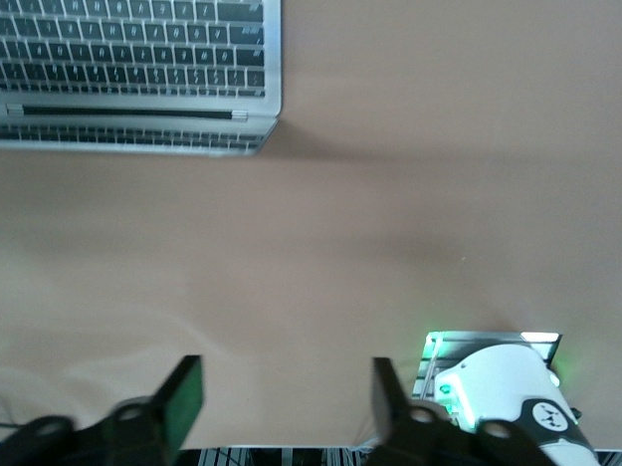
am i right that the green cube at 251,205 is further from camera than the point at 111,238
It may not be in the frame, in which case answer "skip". skip
